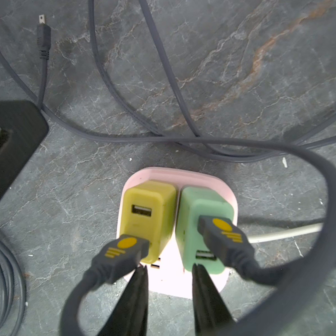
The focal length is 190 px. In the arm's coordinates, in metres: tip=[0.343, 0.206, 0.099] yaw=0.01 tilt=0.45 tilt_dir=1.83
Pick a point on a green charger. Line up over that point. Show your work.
Green charger: pixel (191, 232)
Spot straight below the gripper: (175, 252)
Offset right in the picture ~ 0.009 m
Offset up in the picture ~ 0.016 m
Picture right, in the arm's axes = (cos(yaw), sin(yaw)) = (cos(0.01), sin(0.01)) = (1.000, 0.010)
Picture up, in the arm's axes = (-sin(yaw), cos(yaw)) = (-0.010, 1.000)
Move = offset right * picture right + offset up * picture up = 0.009 * (1.000, 0.010) + 0.016 * (-0.010, 1.000) = (0.009, 0.016) m
Target = tip + move = (0.343, 0.206) + (0.009, 0.016) = (0.352, 0.222) m
Distance to move = sqrt(0.009**2 + 0.016**2) = 0.018 m
Already lined up (within 0.02 m)? 0.018 < 0.02, so yes
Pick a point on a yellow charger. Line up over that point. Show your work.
Yellow charger: pixel (148, 209)
Spot straight below the gripper: (175, 252)
Offset right in the picture ~ -0.016 m
Offset up in the picture ~ 0.026 m
Picture right, in the arm's axes = (cos(yaw), sin(yaw)) = (cos(0.01), sin(0.01)) = (1.000, 0.010)
Picture up, in the arm's axes = (-sin(yaw), cos(yaw)) = (-0.010, 1.000)
Move = offset right * picture right + offset up * picture up = -0.016 * (1.000, 0.010) + 0.026 * (-0.010, 1.000) = (-0.016, 0.026) m
Target = tip + move = (0.343, 0.206) + (-0.016, 0.026) = (0.327, 0.232) m
Distance to move = sqrt((-0.016)**2 + 0.026**2) = 0.031 m
Already lined up (within 0.02 m)? 0.031 >= 0.02, so no
